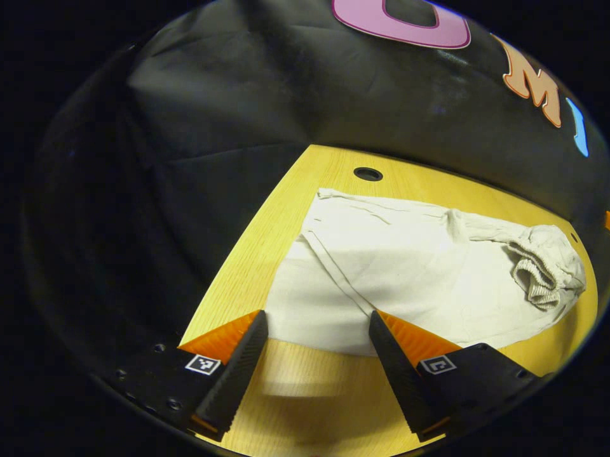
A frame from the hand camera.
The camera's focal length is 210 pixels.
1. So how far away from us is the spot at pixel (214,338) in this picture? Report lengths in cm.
9.5 cm
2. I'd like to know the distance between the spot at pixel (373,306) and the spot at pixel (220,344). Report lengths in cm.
11.8 cm
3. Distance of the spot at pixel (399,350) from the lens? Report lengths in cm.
8.0 cm
